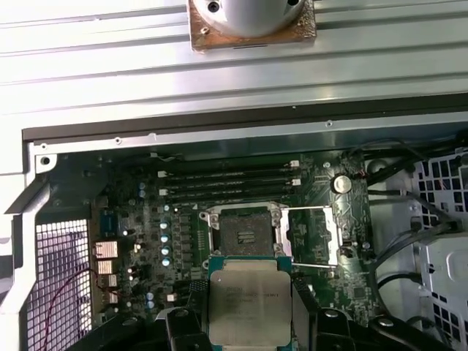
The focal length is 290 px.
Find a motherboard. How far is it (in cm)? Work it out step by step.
Position in the image: (172, 212)
Edge pixels: (97, 238), (371, 238)
Size in pixels = 371 − 97 = 274 px
True size ≈ 30.5 cm
Distance from the camera = focal length × true size / size in pixels = 290 × 30.5 / 274 = 32.3 cm
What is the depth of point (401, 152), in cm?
34.6
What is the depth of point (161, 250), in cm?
32.3
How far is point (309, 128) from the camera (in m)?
0.19
